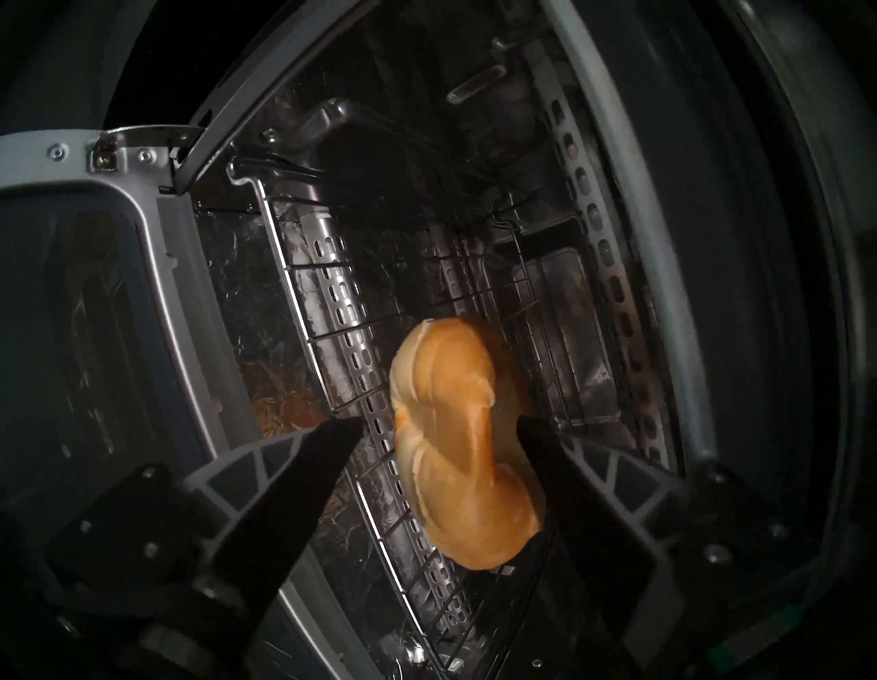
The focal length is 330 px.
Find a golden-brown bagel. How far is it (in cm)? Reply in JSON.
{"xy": [458, 395], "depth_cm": 11.0}
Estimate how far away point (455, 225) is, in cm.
33.6
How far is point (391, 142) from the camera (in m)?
0.15
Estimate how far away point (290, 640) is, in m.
0.13
